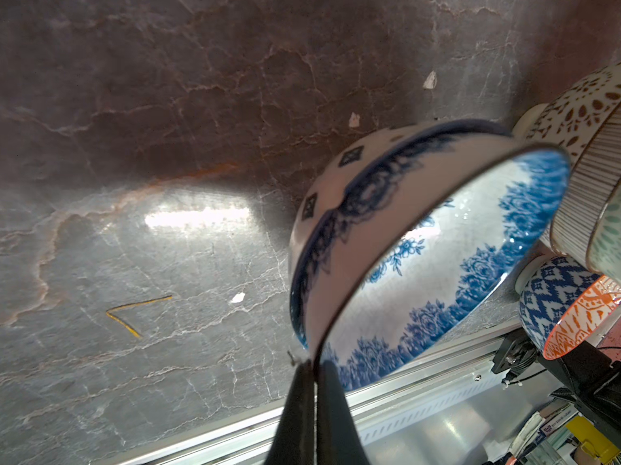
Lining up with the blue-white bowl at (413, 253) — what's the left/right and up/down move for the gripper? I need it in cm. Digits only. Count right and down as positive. [5.5, -0.3]
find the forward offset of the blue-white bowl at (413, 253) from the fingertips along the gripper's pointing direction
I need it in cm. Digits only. 6.8
